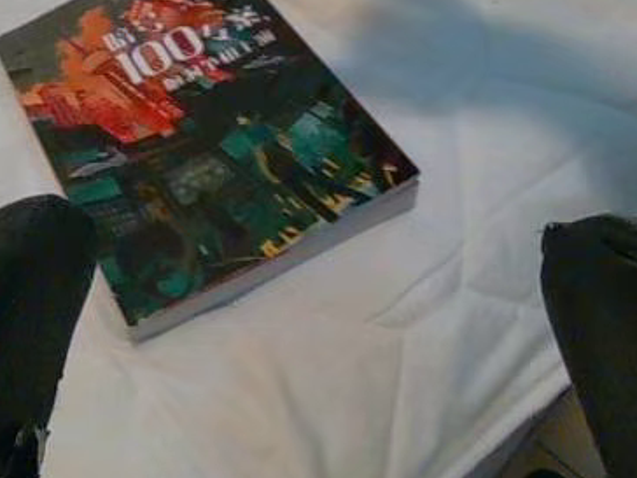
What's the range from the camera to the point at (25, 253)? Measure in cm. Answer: Approx. 8.0 cm
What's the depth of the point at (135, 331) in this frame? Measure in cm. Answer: Approx. 29.6 cm
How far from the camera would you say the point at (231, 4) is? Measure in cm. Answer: Approx. 38.3 cm
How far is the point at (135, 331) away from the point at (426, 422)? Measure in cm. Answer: Approx. 13.1 cm
